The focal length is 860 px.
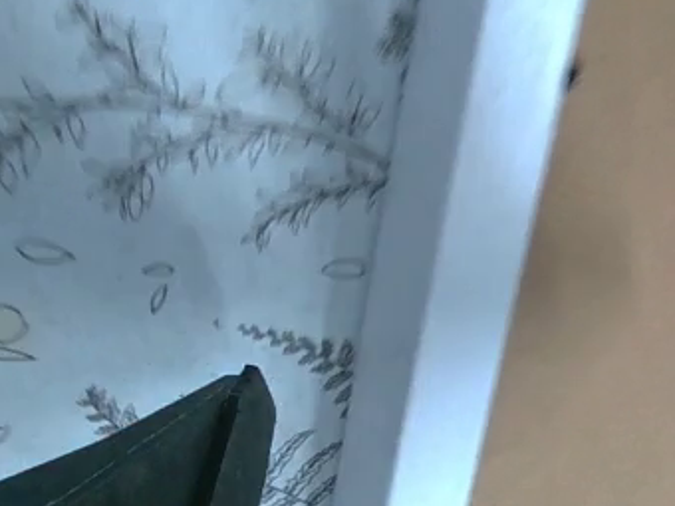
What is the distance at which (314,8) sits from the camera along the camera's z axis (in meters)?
0.15

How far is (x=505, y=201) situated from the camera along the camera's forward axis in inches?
5.77

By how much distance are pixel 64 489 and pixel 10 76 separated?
0.07 metres

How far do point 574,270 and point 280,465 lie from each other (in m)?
0.07

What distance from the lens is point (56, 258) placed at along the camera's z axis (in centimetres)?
15.3

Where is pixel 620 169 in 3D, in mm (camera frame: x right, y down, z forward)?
(55, -16, 159)

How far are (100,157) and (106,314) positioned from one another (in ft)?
0.09

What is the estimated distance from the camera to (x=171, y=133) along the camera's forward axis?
0.496 feet

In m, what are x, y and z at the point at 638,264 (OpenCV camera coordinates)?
(0.062, 0.002, 0.170)

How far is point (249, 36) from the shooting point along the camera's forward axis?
14.9 centimetres

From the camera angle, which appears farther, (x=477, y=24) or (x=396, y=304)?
(x=396, y=304)

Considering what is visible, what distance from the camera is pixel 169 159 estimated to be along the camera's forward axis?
15.3cm

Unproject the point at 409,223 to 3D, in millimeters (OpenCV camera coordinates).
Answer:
(13, -5, 155)

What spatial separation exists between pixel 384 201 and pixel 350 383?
0.129 ft

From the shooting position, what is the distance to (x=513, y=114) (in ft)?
0.46

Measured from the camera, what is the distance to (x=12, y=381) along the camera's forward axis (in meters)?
0.16

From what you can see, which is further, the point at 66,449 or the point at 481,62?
the point at 66,449

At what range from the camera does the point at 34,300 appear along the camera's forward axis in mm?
155

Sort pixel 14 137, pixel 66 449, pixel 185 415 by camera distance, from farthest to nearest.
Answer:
pixel 66 449, pixel 14 137, pixel 185 415

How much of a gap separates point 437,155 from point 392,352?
39mm

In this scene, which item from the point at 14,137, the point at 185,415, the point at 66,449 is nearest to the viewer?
the point at 185,415

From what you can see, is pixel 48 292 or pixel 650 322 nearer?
pixel 48 292
